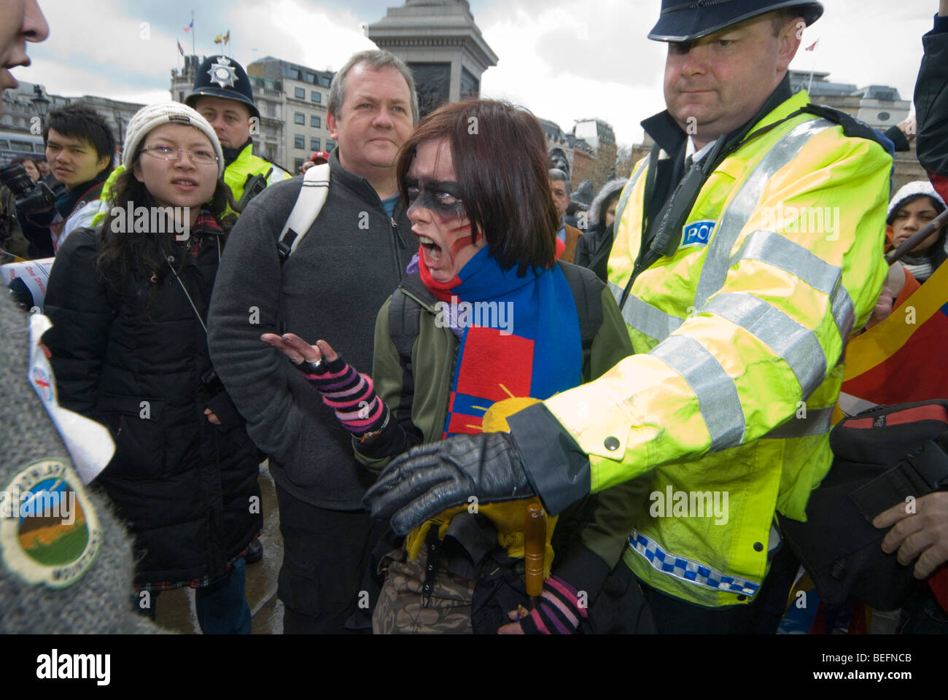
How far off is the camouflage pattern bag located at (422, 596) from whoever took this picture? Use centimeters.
110.4 centimeters.

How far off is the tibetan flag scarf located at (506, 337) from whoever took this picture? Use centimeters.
118.5 centimeters.

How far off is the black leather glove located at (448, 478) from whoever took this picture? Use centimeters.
78.2 centimeters.

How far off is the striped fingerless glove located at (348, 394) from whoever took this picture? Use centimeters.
111.9 centimeters.

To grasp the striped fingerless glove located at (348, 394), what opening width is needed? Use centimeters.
8.4 centimeters.

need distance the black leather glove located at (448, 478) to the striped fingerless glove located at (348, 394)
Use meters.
0.395 meters.

